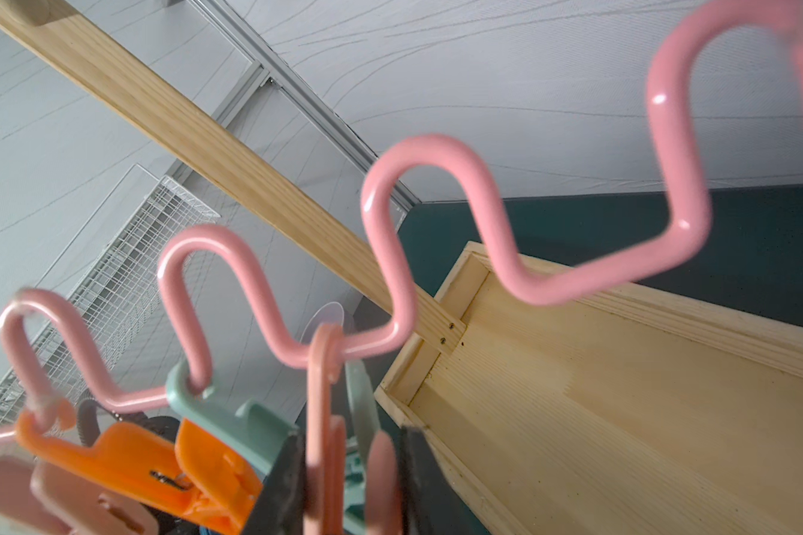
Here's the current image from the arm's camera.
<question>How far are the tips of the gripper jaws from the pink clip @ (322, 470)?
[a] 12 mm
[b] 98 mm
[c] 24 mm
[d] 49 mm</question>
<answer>[a] 12 mm</answer>
